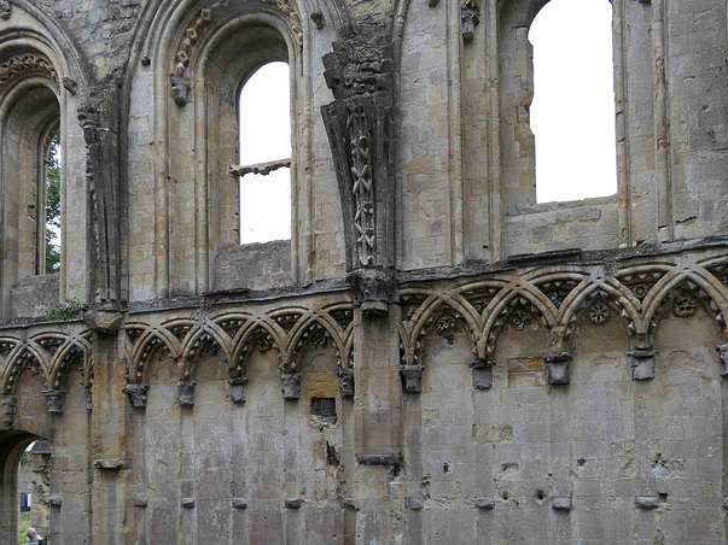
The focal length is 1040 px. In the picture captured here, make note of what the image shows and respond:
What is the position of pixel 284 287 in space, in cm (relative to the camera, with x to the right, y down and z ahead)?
(-89, 17, 1156)

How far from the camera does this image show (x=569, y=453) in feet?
32.1

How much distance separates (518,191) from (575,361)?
1.98m

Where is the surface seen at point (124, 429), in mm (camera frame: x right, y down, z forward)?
(-2799, 1845, 12166)

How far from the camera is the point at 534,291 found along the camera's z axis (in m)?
10.0

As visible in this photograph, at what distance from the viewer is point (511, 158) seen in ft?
35.7

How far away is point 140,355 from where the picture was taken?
40.2 ft

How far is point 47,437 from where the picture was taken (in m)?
12.9

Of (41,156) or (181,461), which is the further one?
(41,156)

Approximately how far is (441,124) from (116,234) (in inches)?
168

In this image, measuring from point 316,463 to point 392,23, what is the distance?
4812 mm

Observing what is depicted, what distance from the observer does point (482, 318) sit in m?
10.3

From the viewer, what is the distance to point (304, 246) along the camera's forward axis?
1156 centimetres

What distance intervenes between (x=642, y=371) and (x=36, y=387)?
25.0ft

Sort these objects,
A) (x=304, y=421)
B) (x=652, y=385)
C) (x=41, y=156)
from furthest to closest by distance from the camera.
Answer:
(x=41, y=156) > (x=304, y=421) > (x=652, y=385)

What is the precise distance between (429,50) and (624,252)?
3.11 metres

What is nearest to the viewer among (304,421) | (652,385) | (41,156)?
(652,385)

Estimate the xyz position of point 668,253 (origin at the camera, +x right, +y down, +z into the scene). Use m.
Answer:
(2.76, -0.17, 9.41)

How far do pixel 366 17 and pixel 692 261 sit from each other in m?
4.49

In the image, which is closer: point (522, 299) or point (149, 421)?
point (522, 299)

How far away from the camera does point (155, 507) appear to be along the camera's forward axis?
39.4 feet

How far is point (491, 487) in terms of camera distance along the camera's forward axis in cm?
1010
